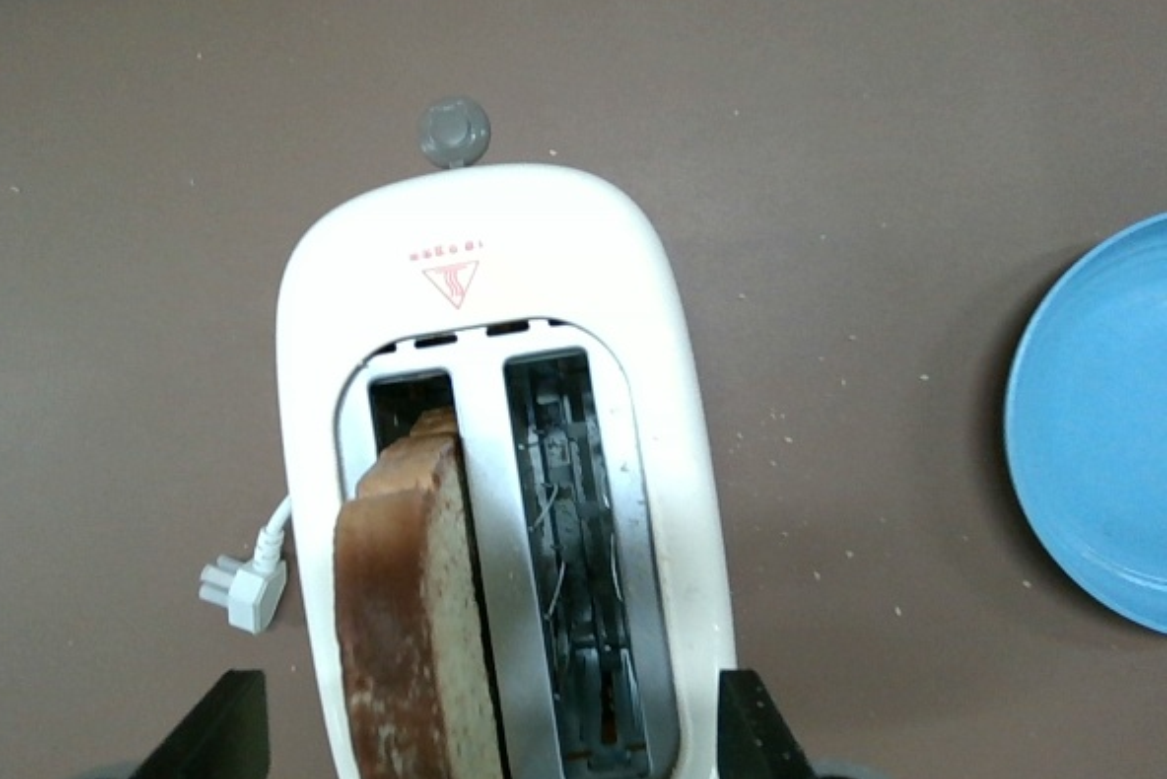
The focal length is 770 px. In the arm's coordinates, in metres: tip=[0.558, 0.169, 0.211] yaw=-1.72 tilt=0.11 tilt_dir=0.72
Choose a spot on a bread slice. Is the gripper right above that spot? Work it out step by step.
Bread slice: at (407, 610)
Spot straight below the gripper: (527, 599)
Offset right in the image ~ -0.016 m
Offset up in the image ~ 0.019 m
Image right, in the arm's axes = (cos(yaw), sin(yaw)) = (cos(-1.72), sin(-1.72)) = (-0.149, -0.989)
Image up, in the arm's axes = (-sin(yaw), cos(yaw)) = (0.989, -0.149)
Move = offset right * image right + offset up * image up = -0.016 * (-0.149, -0.989) + 0.019 * (0.989, -0.149) = (0.021, 0.013) m
New position = tip + move = (0.558, 0.169) + (0.021, 0.013) = (0.579, 0.182) m
Length of the move = sqrt(0.021**2 + 0.013**2) = 0.025 m
Lined up (within 0.02 m)? 0.025 >= 0.02, so no
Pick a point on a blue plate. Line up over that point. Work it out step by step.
Blue plate: at (1085, 403)
Spot straight below the gripper: (527, 599)
Offset right in the image ~ 0.253 m
Offset up in the image ~ 0.051 m
Image right, in the arm's axes = (cos(yaw), sin(yaw)) = (cos(-1.72), sin(-1.72)) = (-0.149, -0.989)
Image up, in the arm's axes = (-sin(yaw), cos(yaw)) = (0.989, -0.149)
Move = offset right * image right + offset up * image up = 0.253 * (-0.149, -0.989) + 0.051 * (0.989, -0.149) = (0.013, -0.258) m
New position = tip + move = (0.558, 0.169) + (0.013, -0.258) = (0.571, -0.089) m
Length of the move = sqrt(0.013**2 + (-0.258)**2) = 0.258 m
Already lined up (within 0.02 m)? 0.258 >= 0.02, so no
